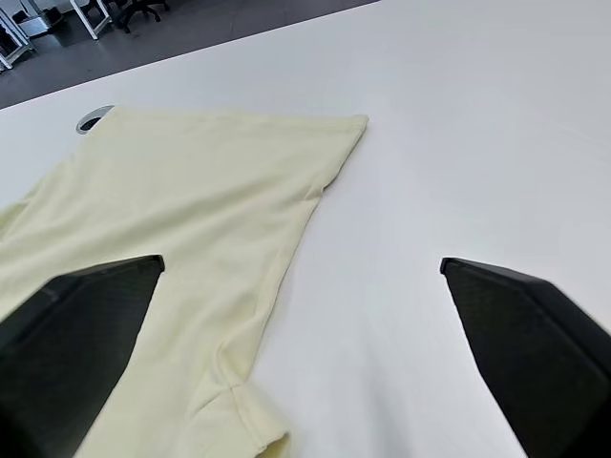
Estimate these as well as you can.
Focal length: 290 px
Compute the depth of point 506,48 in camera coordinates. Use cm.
approx. 29.4 cm
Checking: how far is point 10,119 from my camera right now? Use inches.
approx. 18.7 in
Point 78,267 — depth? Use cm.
approx. 23.6 cm
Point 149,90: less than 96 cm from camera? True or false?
true
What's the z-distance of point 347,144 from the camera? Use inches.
approx. 10.1 in
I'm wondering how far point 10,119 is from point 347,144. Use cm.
approx. 58.8 cm
